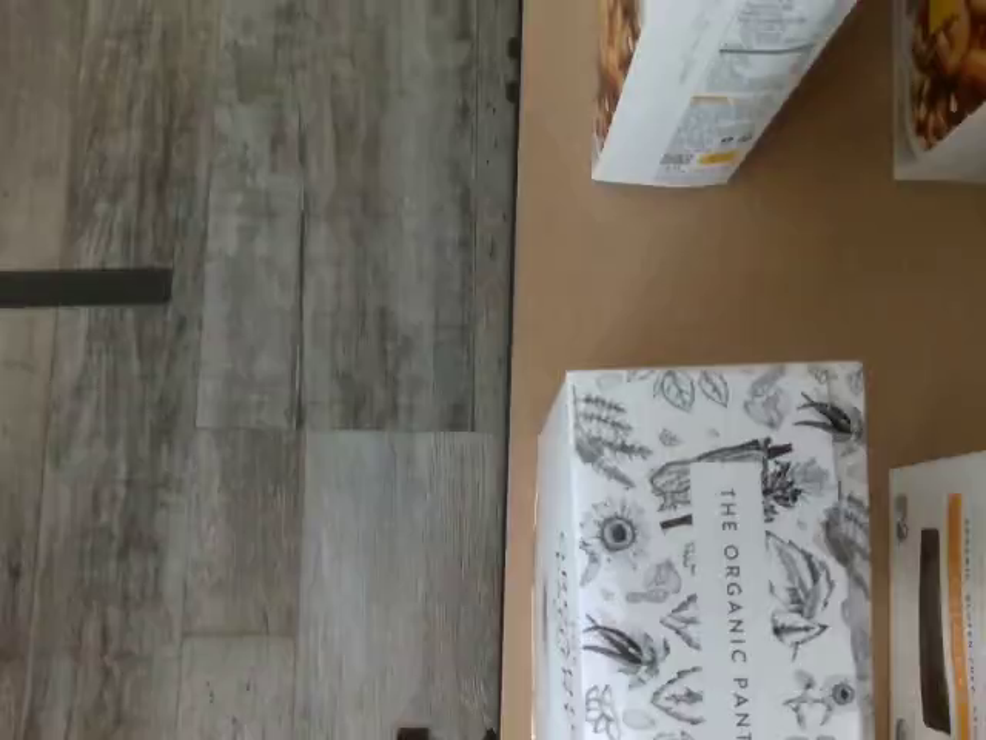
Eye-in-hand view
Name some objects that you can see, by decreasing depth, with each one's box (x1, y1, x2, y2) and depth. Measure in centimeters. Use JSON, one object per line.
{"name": "black strip", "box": [0, 268, 173, 308], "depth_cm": 46.2}
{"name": "white food box", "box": [894, 0, 986, 182], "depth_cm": 35.2}
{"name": "white food box", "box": [890, 453, 986, 740], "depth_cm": 32.9}
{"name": "black strip", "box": [918, 529, 951, 734], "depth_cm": 32.9}
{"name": "white food box", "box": [592, 0, 855, 187], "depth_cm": 30.2}
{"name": "white food box", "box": [535, 362, 874, 740], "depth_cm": 19.2}

